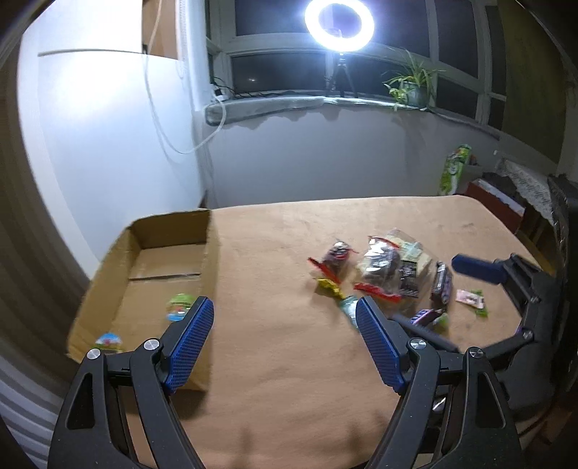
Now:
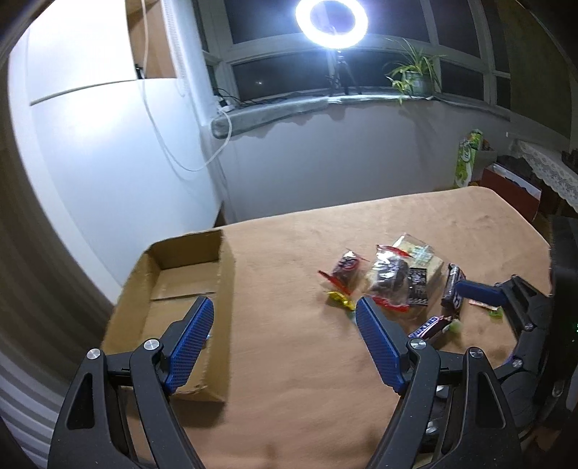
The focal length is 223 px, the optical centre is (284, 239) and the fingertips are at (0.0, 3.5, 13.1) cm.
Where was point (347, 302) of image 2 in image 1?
[338, 290]
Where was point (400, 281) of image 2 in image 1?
[393, 271]
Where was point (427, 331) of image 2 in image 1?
[418, 322]
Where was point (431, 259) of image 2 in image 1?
[420, 255]
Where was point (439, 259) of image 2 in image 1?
[428, 256]
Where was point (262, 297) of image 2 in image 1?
[248, 282]
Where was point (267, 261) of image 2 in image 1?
[254, 247]
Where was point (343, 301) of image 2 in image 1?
[333, 288]
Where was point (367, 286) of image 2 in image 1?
[358, 276]
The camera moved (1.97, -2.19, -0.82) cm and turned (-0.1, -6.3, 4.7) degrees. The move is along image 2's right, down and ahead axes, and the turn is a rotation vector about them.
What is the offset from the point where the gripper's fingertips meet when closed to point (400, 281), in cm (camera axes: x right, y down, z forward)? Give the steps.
In image 1: (393, 271)
Lens distortion: too large to triangulate
Depth by eye ≈ 22.5 cm
Right of the camera ≈ 13.2 cm
Down from the camera ≈ 4.7 cm
From the fingertips = (right, down, depth) − fingertips = (13.2, 4.7, 22.5) − (0.0, 3.5, 13.1) = (13.2, 1.2, 9.4) cm
Between the fingers? no
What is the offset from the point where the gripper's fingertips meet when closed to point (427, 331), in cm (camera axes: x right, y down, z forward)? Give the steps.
In image 1: (418, 322)
Lens distortion: too large to triangulate
Depth by eye ≈ 18.7 cm
Right of the camera ≈ 15.3 cm
Down from the camera ≈ 9.9 cm
From the fingertips = (right, down, depth) − fingertips = (15.3, 9.9, 18.7) − (0.0, 3.5, 13.1) = (15.3, 6.4, 5.6) cm
Between the fingers? no
